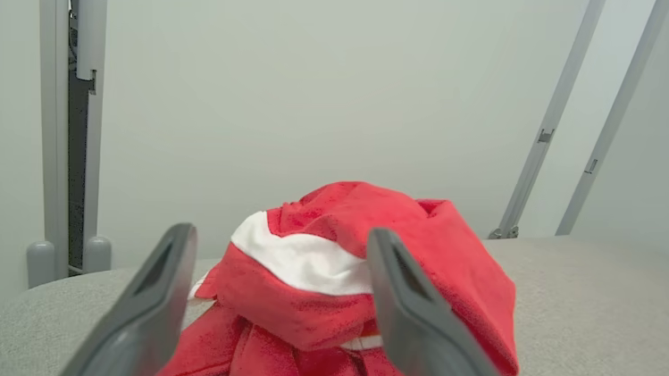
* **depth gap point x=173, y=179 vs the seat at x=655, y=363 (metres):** 0.274
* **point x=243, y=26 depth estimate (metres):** 0.657
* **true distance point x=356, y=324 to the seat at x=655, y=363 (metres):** 0.372
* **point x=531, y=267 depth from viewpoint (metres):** 0.567
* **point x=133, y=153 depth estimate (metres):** 0.635
